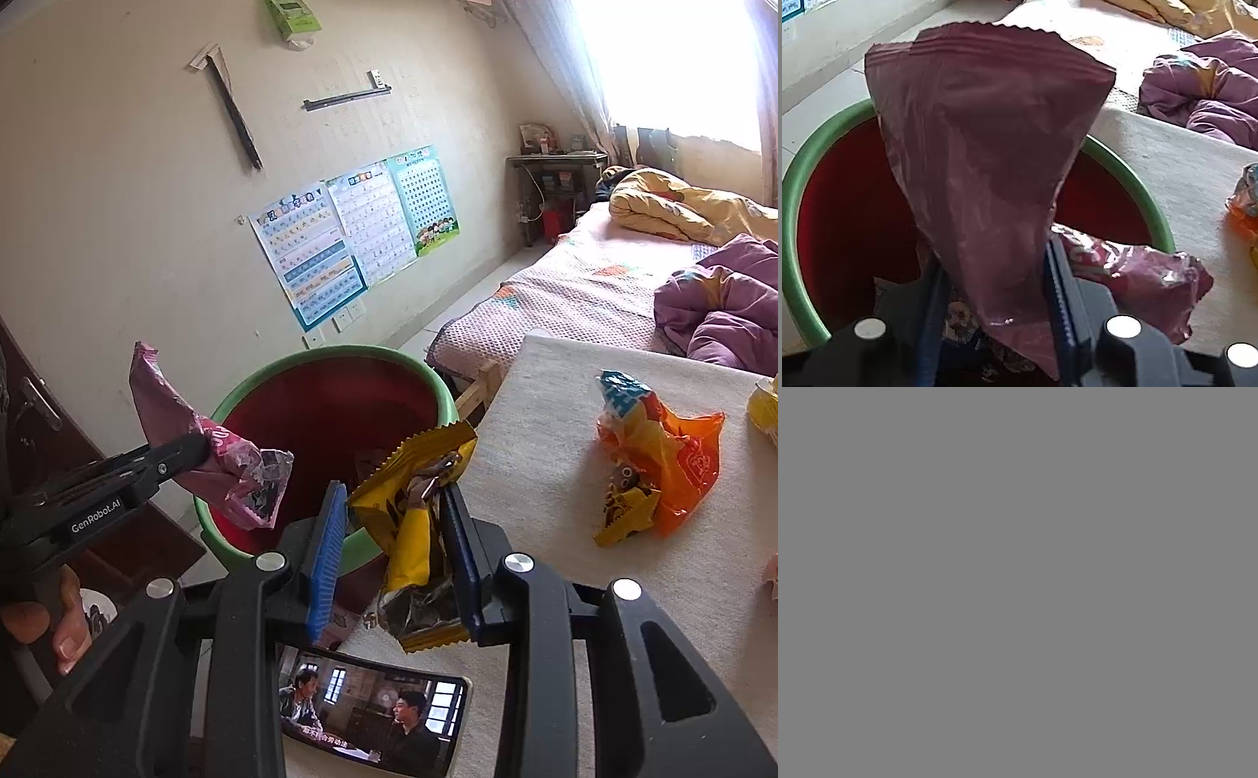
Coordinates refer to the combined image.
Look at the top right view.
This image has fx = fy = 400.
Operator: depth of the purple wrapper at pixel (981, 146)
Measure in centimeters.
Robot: 8.9
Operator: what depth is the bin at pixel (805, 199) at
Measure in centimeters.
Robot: 21.3
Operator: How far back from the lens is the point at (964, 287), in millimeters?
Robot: 100
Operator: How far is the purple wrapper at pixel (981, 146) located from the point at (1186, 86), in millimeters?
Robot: 1082
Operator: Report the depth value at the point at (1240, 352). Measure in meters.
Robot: 0.069
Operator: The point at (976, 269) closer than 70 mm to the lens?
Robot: no
